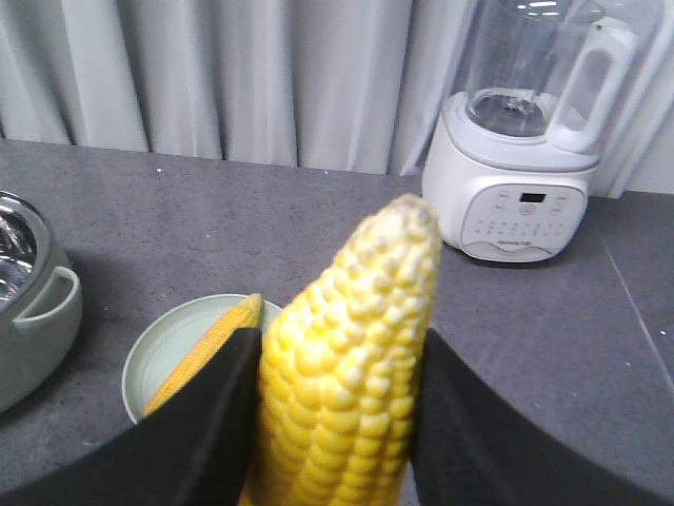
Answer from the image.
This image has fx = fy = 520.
Quick one: pixel (x=543, y=399) nearer the lens than pixel (x=357, y=166)? (Y/N)
Y
Quick one: pixel (x=135, y=169) nearer the lens than pixel (x=481, y=368)? (Y/N)
N
Quick one: pixel (x=181, y=139) nearer the lens than pixel (x=536, y=433)? (Y/N)
N
What's the camera depth reading for pixel (x=547, y=193)? Reply in plain English.
Along the camera's viewing axis, pixel (x=547, y=193) is 0.642 m out.
How much is the distance from pixel (x=481, y=368) to pixel (x=536, y=433)? Reply in plain English.
The real-world distance between pixel (x=481, y=368) and pixel (x=536, y=433) is approximately 0.566 m.
How far are pixel (x=547, y=193) and pixel (x=543, y=399) from each other? Reply in plain English.
The direct distance between pixel (x=547, y=193) and pixel (x=543, y=399) works out to 0.241 m.
How far apart, point to point, are pixel (x=357, y=166) and pixel (x=135, y=169)? Reply in plain English.
A straight line from pixel (x=357, y=166) to pixel (x=135, y=169) would be 0.363 m long.
